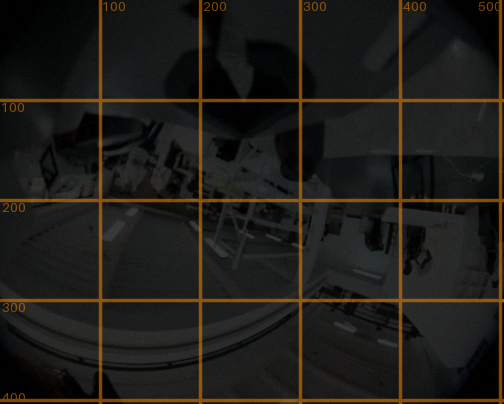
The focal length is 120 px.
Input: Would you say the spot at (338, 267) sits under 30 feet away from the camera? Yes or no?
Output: yes
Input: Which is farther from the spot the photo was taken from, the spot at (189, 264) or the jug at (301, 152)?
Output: the spot at (189, 264)
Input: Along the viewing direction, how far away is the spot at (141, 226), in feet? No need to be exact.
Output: 11 feet
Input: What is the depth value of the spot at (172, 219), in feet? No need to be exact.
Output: 17 feet
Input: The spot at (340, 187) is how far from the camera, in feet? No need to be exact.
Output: 8 feet
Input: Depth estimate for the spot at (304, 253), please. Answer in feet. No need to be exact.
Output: 8 feet
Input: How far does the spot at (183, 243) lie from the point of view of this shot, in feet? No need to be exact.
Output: 11 feet
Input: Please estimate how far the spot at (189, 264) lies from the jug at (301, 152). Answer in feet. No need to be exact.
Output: 10 feet
